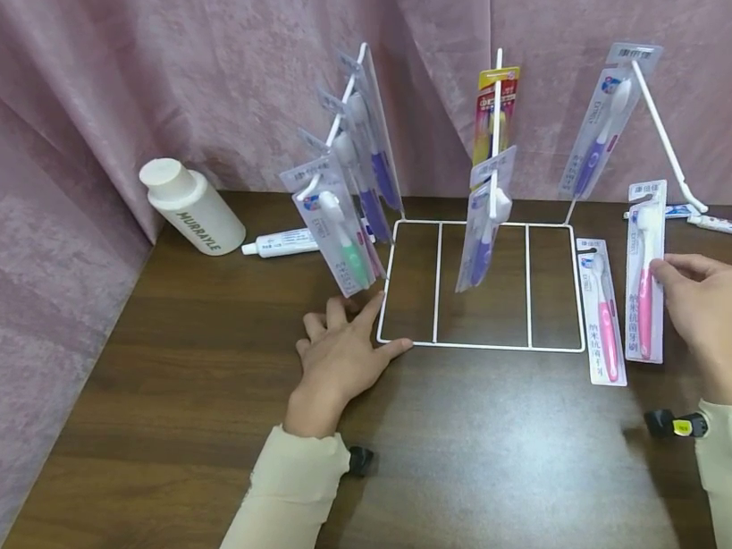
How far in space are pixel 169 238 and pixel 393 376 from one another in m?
0.41

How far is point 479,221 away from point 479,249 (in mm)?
44

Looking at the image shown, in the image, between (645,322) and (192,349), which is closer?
(645,322)

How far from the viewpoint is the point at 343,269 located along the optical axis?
443 millimetres

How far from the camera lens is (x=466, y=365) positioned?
50.7cm

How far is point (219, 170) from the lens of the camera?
695 millimetres

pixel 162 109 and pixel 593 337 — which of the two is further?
pixel 162 109

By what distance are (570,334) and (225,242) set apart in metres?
0.49

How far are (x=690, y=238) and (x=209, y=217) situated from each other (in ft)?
2.16

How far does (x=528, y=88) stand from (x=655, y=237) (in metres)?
0.23

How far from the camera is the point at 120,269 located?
2.119 ft

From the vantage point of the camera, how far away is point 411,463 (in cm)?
46.4

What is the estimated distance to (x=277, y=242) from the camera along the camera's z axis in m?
0.63

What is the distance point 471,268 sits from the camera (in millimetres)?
430

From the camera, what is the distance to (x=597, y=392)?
1.513 feet

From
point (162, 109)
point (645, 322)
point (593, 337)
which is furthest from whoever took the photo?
point (162, 109)

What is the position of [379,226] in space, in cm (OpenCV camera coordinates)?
(1.7, -6.0, 48.8)

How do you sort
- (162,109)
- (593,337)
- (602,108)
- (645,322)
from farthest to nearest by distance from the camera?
1. (162,109)
2. (593,337)
3. (645,322)
4. (602,108)

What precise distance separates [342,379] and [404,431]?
11.8cm

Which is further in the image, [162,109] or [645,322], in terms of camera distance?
[162,109]

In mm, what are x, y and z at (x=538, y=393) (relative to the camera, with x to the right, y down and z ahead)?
(199, 153, 474)

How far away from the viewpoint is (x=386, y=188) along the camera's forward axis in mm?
513

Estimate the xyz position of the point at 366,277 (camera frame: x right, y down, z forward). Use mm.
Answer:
(2, 4, 474)
